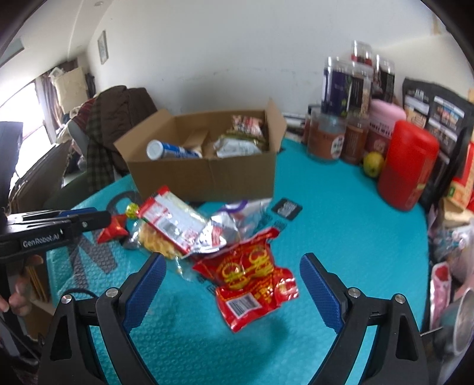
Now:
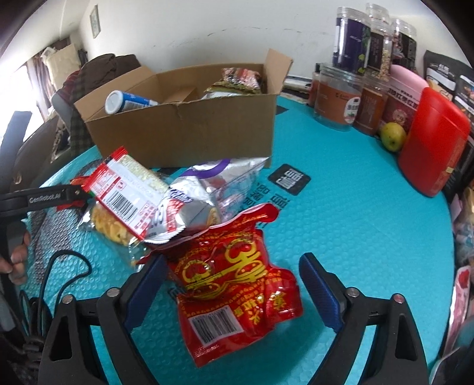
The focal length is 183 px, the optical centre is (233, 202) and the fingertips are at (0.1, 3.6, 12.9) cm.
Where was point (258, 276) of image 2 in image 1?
[268, 272]
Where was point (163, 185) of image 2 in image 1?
[200, 216]
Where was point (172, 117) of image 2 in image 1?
[204, 167]
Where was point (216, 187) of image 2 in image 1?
[239, 219]
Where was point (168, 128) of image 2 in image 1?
[200, 174]
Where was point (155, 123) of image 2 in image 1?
[190, 170]
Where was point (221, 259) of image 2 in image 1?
[246, 262]
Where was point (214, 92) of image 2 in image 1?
[227, 139]
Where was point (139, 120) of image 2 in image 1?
[178, 166]
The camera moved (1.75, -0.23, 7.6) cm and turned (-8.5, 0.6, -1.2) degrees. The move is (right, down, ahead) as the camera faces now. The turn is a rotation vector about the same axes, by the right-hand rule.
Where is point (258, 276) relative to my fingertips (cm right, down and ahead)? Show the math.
In image 1: (268, 272)
Lens distortion: small
Without the rotation = (268, 272) rotated by (8.5, -0.6, 1.2) degrees = (263, 243)
Disparity in y = 243 - 276 = -33 px
Pixels from centre = 243 - 202 = 41 px
Depth = (focal length × move down - pixels from centre × move ahead) / disparity = (183 × (-0.23) - 41 × 7.6) / (-33) = (-42.09 - 311.6) / (-33) = -353.69 / (-33) = 10.7 cm
Right of the camera ≈ 1.5 cm
Down from the camera ≈ 4.7 cm
Offset = (right, down, depth) - fingertips = (1.5, 4.7, 10.7) - (0.1, 3.6, 12.9) = (1.4, 1.1, -2.2) cm
Would the fingertips close on that exact spot? yes
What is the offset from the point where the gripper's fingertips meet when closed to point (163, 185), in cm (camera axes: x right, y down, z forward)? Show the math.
In image 1: (200, 216)
Lens distortion: too large to triangulate
Estimated depth ≈ 15.0 cm
Right of the camera ≈ -6.1 cm
Down from the camera ≈ -1.5 cm
Offset = (right, down, depth) - fingertips = (-6.1, -1.5, 15.0) - (0.1, 3.6, 12.9) = (-6.2, -5.1, 2.1) cm
Would the fingertips close on that exact spot? no
